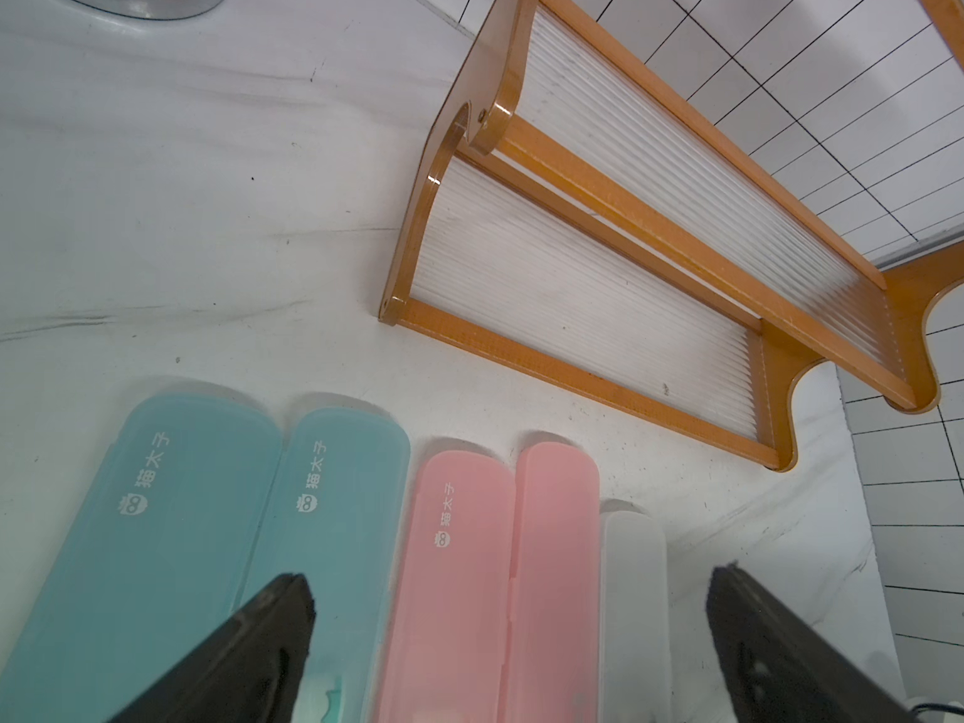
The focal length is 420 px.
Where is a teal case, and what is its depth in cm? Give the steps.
Location: (328, 533)
Edge pixels: (254, 552), (389, 578)
Span in the image = sqrt((389 - 254)^2 + (578 - 552)^2) = 137 px
Actual span ≈ 7.6 cm
Depth = focal length * actual span / span in the image = 420 * 7.6 / 137 = 23.3 cm
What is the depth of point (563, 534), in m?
0.33
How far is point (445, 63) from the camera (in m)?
0.43
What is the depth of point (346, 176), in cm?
33.3
